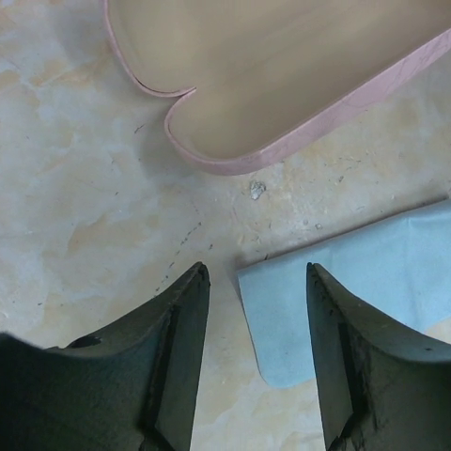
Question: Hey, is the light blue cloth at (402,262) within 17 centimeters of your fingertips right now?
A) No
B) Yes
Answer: B

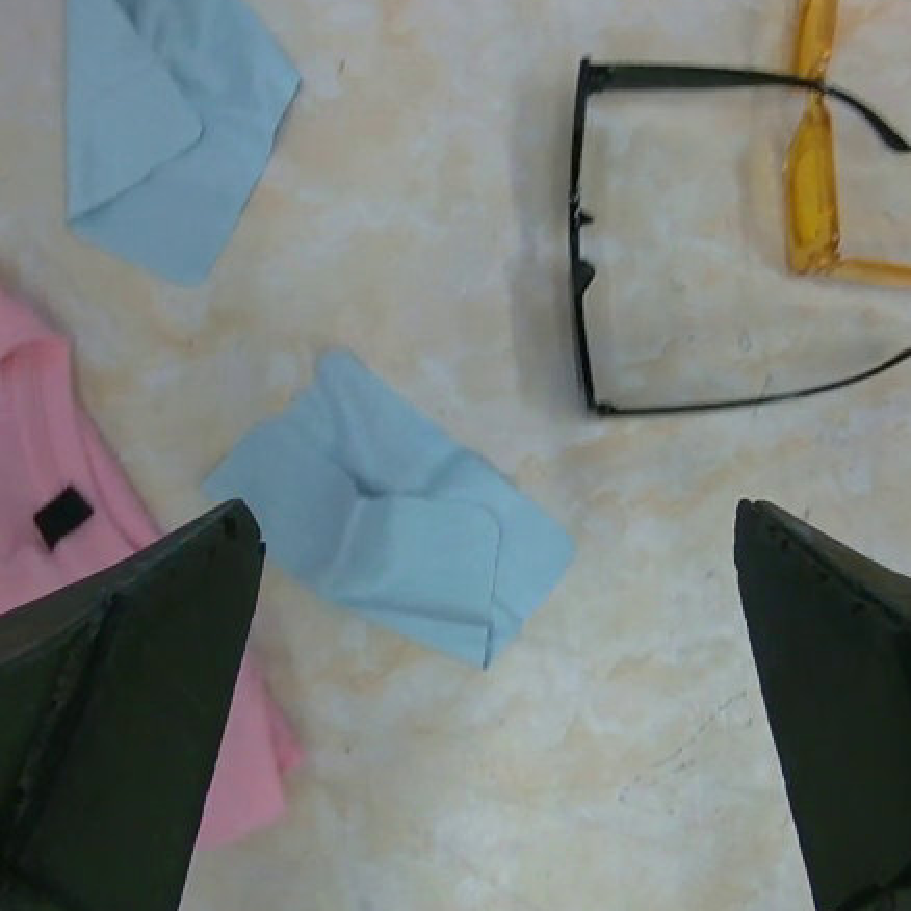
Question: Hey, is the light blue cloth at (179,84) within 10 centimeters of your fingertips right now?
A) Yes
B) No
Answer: B

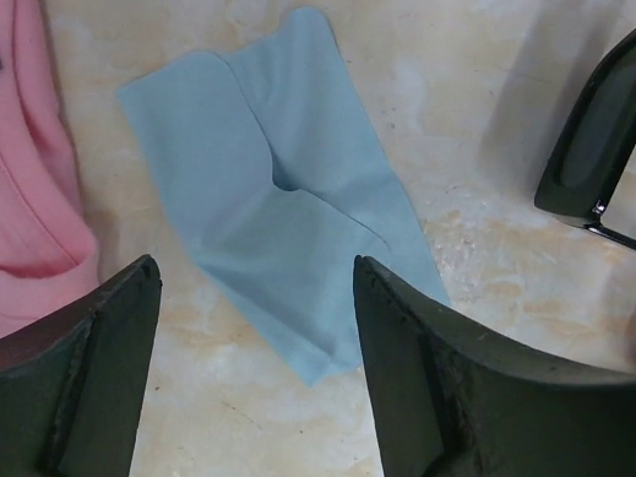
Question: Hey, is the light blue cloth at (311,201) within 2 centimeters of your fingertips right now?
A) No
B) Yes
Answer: A

